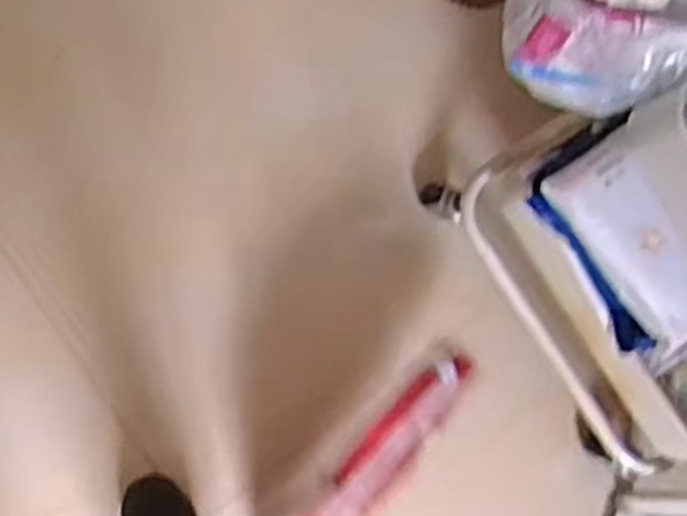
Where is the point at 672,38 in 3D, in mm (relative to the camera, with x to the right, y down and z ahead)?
(249, -167, 784)

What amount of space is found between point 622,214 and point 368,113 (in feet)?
1.129

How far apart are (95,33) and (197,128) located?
0.530 ft

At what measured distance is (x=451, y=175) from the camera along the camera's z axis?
1.241 meters

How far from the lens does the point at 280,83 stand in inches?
45.75

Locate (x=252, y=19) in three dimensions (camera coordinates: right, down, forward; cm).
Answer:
(-10.7, -27.9, 115.7)

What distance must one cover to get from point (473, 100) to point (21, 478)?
2.342ft

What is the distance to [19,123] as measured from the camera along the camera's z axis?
44.10 inches

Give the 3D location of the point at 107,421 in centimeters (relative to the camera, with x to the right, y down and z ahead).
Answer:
(-27.0, 18.8, 110.9)

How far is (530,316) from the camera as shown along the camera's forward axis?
1.209 meters

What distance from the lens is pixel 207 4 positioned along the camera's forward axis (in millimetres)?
1150

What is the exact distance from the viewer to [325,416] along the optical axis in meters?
1.193

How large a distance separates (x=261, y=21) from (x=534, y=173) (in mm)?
368

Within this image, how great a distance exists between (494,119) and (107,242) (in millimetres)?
509

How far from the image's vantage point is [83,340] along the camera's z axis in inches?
43.74

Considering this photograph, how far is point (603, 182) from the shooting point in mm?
976

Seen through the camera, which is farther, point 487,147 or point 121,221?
point 487,147

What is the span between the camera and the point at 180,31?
3.760 ft

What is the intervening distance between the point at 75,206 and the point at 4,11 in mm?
239
